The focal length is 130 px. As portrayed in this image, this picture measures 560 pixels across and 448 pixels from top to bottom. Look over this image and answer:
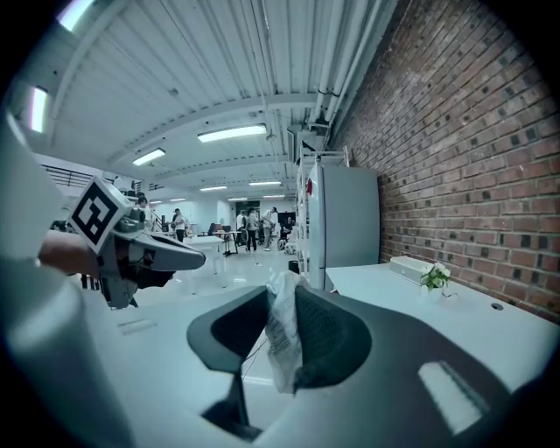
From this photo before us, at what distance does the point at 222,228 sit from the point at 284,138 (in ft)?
10.25

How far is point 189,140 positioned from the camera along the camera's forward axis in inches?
89.90

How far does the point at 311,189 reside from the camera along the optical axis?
119.3 centimetres

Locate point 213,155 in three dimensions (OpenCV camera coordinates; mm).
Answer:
(-1913, -1822, 3160)

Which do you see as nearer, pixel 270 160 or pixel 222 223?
pixel 270 160

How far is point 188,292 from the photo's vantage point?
1.61m

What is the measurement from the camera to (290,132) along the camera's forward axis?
2.05 meters

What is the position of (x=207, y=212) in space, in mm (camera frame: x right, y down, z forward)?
(-2585, -318, 4191)

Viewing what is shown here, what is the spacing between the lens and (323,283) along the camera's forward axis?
0.98m

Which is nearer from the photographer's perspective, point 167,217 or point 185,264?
point 185,264

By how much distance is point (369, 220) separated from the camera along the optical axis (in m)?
0.96

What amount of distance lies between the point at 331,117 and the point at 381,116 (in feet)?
2.92

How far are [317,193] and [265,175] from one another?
3485 millimetres

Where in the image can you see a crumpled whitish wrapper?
[282,337]

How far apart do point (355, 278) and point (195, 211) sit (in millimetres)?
5050

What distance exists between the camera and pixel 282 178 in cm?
413.2

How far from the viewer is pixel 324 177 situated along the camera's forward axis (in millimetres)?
973

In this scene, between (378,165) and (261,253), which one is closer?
(378,165)
